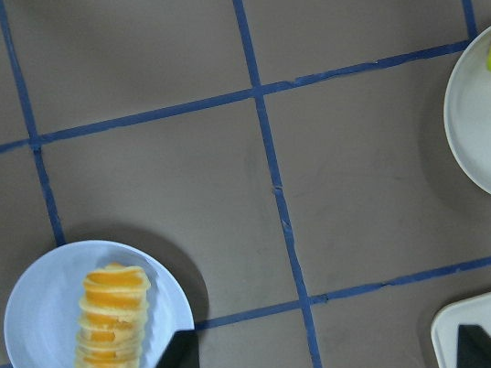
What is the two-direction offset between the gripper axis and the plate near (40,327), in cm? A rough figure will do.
Left 29 cm and down 13 cm

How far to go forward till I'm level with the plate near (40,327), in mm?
284 mm

